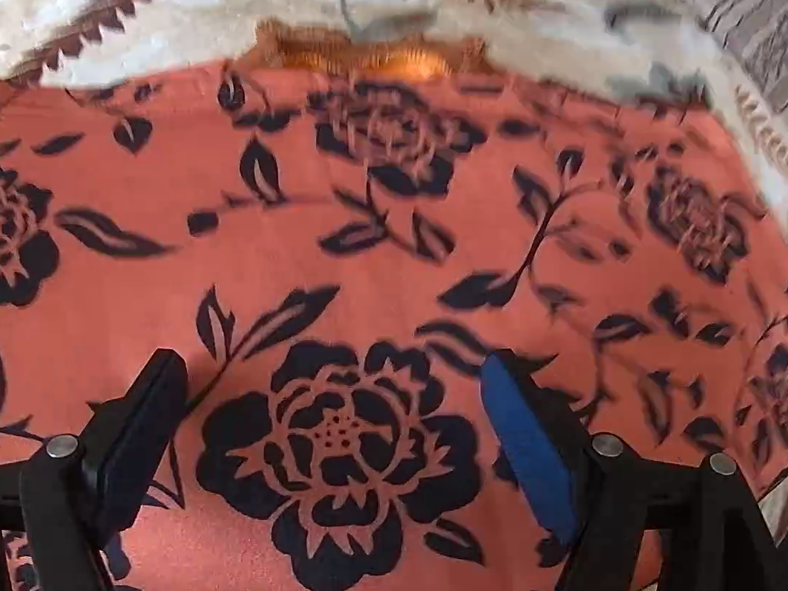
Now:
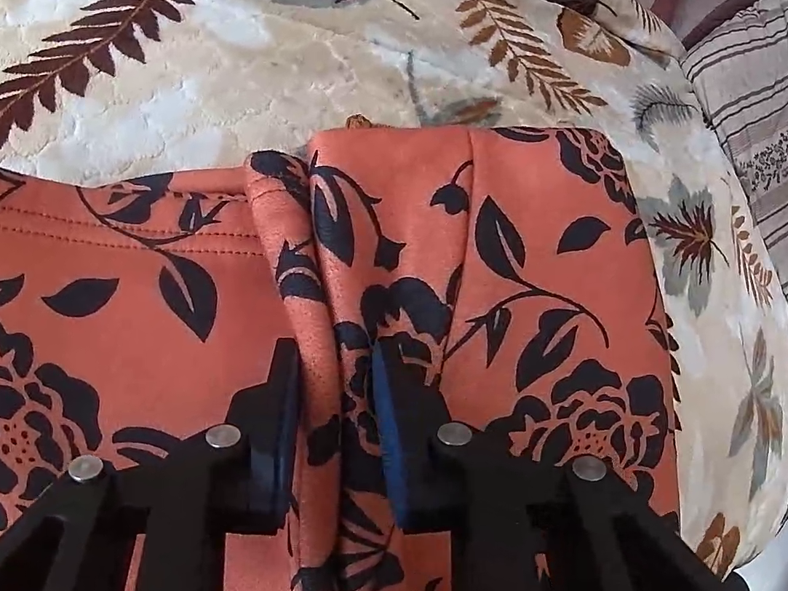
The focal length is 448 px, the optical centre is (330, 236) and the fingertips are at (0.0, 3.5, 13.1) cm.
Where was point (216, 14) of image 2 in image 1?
out of view
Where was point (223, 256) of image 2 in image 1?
[161, 111]
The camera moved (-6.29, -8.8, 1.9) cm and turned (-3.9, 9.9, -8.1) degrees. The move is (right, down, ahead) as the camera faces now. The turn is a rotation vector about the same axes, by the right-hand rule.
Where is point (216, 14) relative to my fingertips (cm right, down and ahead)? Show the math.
Same point in image 1: out of view, so can't triangulate
Estimated depth ≈ 23.0 cm
Right of the camera ≈ -6.6 cm
Down from the camera ≈ -12.8 cm
Offset = (right, down, depth) − fingertips = (-6.6, -12.8, 23.0) − (0.0, 3.5, 13.1) = (-6.6, -16.3, 9.9) cm
If I closed now, would that point be between the fingertips? no
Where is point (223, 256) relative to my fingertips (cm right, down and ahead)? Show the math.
Same point in image 1: (161, 111)
Lens distortion: too large to triangulate
Estimated depth ≈ 14.7 cm
Right of the camera = (x − centre x) × depth ÷ focal length = (223 − 330) × 14.7 ÷ 448 = -3.5 cm
Down from the camera = (y − centre y) × depth ÷ focal length = (256 − 236) × 14.7 ÷ 448 = 0.7 cm
Offset = (right, down, depth) − fingertips = (-3.5, 0.7, 14.7) − (0.0, 3.5, 13.1) = (-3.5, -2.8, 1.6) cm
If I closed now, would that point be between the fingertips? no
